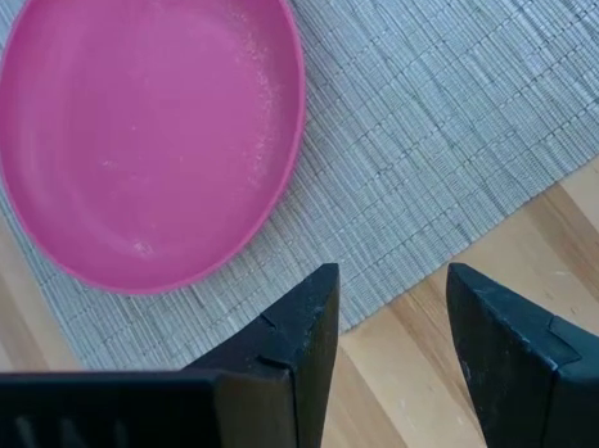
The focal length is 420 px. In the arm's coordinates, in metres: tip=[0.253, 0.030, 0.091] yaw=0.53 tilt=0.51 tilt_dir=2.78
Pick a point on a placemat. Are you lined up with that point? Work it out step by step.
Placemat: pixel (481, 82)
Where the gripper would land: (451, 260)
Offset right in the picture ≈ 0.014 m
Offset up in the picture ≈ 0.082 m
Picture right, in the arm's axes = (cos(yaw), sin(yaw)) = (cos(0.53), sin(0.53)) = (0.863, 0.506)
Picture up, in the arm's axes = (-sin(yaw), cos(yaw)) = (-0.506, 0.863)
Move = offset right × picture right + offset up × picture up = 0.014 × (0.863, 0.506) + 0.082 × (-0.506, 0.863) = (-0.029, 0.078) m
Goal = tip + move = (0.253, 0.030) + (-0.029, 0.078) = (0.224, 0.108) m
Distance to move = √((-0.029)² + 0.078²) = 0.083 m
Lined up (within 0.02 m)? 0.083 ≥ 0.02, so no
